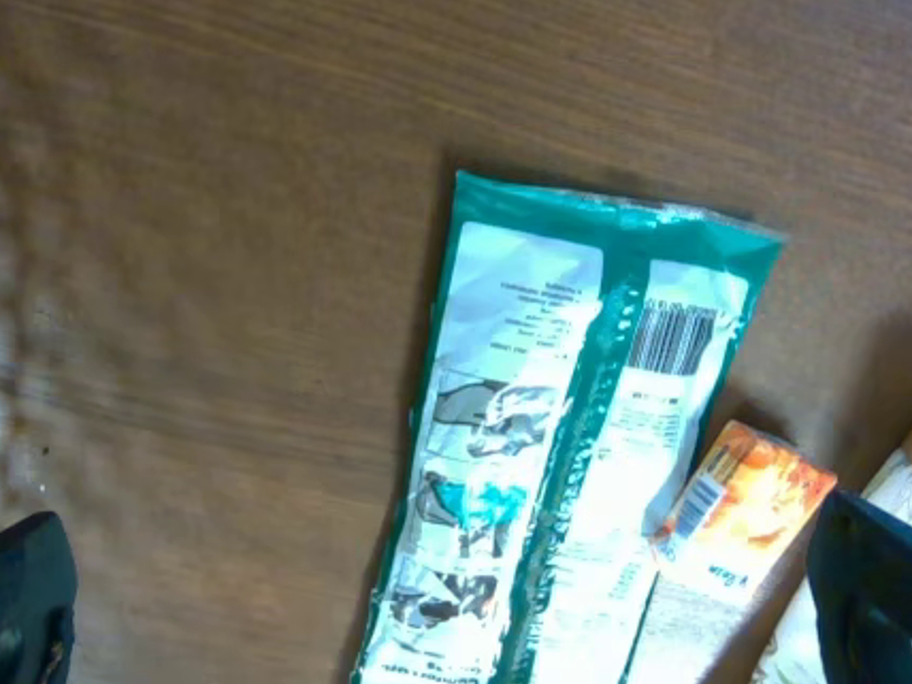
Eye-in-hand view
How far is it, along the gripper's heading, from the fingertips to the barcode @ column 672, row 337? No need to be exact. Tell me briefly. 7 in from the fingertips.
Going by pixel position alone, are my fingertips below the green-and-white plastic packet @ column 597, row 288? Yes.
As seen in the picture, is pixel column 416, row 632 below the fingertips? Yes.
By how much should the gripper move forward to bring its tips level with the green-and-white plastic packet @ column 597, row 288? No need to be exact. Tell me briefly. Approximately 7 in.
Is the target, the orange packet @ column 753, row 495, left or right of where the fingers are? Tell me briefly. Hmm, right.
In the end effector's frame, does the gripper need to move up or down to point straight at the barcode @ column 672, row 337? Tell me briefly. It's down in the gripper's frame.
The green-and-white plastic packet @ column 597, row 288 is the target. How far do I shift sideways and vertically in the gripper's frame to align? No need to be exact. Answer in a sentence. It's 3 in right and 2 in down in the gripper's frame.
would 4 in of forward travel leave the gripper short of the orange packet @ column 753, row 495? yes
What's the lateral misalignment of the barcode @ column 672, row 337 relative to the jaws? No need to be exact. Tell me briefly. That's 4 in right.
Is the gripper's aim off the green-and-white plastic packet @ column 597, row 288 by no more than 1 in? no
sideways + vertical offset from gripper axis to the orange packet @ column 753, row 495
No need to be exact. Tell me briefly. The gripper should go 6 in right and 5 in down.
